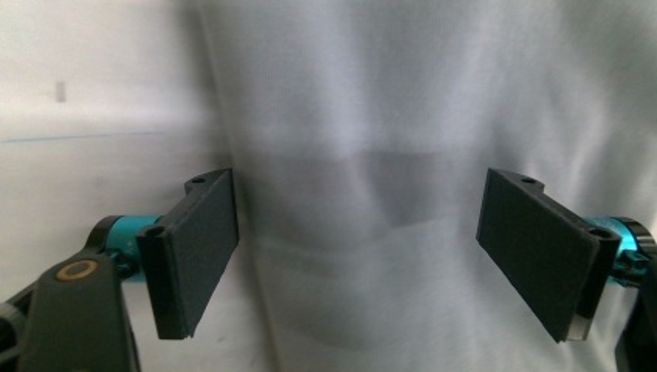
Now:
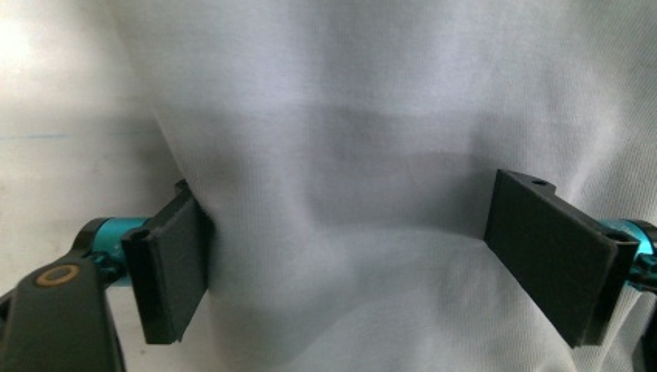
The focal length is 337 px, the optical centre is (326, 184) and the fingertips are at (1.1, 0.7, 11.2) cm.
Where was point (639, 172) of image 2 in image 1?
[624, 154]
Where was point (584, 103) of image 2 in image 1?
[577, 98]
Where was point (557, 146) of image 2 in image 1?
[560, 133]
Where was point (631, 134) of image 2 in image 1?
[614, 123]
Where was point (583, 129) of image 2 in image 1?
[578, 120]
